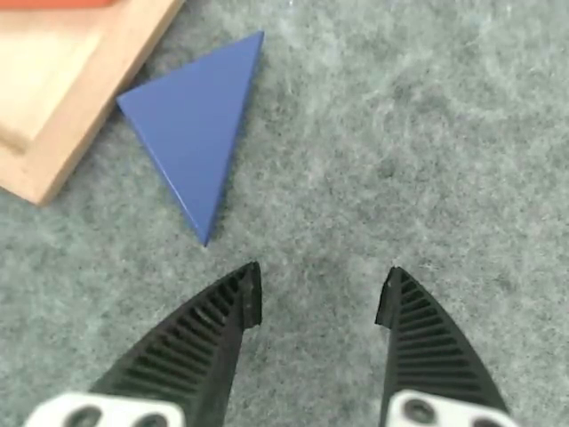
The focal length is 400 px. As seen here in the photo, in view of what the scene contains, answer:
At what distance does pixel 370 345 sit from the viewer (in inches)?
5.43

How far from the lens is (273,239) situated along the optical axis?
0.429 ft

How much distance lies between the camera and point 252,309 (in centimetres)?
11.1

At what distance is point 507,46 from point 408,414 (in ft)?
0.440

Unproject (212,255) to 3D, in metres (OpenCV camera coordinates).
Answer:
(-0.021, 0.015, 0.127)

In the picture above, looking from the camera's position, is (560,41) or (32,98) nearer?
(32,98)

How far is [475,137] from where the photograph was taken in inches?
5.73

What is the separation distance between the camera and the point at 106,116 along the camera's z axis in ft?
0.372

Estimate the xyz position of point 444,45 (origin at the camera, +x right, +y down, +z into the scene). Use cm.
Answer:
(5.8, -5.7, 14.2)

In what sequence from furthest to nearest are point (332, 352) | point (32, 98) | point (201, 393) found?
1. point (332, 352)
2. point (32, 98)
3. point (201, 393)

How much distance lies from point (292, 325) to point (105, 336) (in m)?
0.057

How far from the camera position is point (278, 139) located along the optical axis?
0.131m

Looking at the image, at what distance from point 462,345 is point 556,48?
12.5 cm

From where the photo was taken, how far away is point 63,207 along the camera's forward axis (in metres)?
0.117

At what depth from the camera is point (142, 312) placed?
0.122 m

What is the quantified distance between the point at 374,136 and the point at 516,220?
0.064 metres

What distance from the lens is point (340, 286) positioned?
13.6 cm

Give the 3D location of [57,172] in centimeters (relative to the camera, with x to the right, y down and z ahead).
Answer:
(-5.9, -1.0, 10.7)

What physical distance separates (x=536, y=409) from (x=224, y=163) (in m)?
0.150

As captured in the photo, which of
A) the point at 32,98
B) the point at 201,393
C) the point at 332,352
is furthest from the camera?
the point at 332,352

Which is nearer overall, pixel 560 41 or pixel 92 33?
pixel 92 33

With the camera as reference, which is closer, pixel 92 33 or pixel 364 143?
pixel 92 33

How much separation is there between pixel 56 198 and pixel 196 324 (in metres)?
0.058
